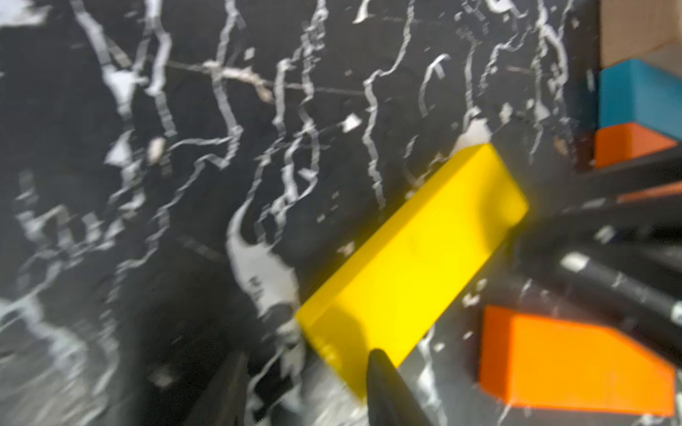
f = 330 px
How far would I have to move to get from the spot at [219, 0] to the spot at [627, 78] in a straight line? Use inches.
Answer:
7.2 inches
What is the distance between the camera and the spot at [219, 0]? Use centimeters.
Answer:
10.2 centimeters
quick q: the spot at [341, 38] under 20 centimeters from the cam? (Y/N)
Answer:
Y
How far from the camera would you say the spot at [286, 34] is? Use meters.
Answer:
0.111 meters
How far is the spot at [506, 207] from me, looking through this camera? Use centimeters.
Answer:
12.3 centimeters
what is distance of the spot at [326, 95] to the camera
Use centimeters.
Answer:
11.6 centimeters
